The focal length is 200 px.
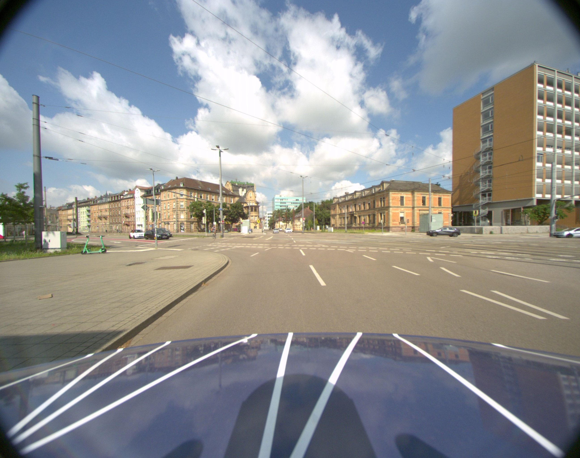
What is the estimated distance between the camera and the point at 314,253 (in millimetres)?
12822

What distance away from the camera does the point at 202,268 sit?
8.37 m

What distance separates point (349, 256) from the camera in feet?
36.3

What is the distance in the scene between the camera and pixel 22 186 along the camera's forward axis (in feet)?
56.7

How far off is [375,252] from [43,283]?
48.2 feet

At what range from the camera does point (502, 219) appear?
52.2 metres

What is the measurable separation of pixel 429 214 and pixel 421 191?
11.8 m

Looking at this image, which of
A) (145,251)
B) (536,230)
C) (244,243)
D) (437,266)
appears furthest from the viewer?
(536,230)

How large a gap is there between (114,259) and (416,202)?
196 ft

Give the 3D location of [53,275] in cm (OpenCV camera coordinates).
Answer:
(-881, 165, 756)

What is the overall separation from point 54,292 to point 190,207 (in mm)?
65924

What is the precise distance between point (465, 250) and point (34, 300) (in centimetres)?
1974

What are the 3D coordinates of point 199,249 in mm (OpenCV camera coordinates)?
(-7782, 1554, 17295)

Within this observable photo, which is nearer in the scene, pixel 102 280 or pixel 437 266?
pixel 102 280

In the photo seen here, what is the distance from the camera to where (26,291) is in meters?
5.78

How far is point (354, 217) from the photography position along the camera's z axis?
230ft

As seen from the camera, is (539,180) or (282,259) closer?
(282,259)

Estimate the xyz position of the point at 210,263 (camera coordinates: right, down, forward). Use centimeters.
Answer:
(-380, 153, 963)

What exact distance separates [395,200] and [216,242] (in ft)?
151

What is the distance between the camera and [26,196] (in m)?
17.2

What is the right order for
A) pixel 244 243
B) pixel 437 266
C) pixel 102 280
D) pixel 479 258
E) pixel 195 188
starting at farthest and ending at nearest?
1. pixel 195 188
2. pixel 244 243
3. pixel 479 258
4. pixel 437 266
5. pixel 102 280

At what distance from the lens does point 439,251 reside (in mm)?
13494

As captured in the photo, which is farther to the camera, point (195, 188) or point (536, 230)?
point (195, 188)
